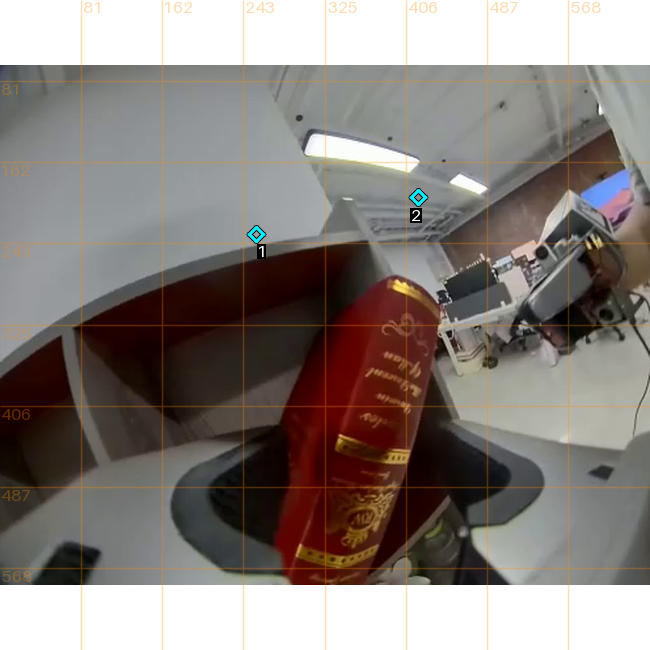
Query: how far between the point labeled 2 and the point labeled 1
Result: Approximately 375.9 cm
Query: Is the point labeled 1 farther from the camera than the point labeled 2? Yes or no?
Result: No
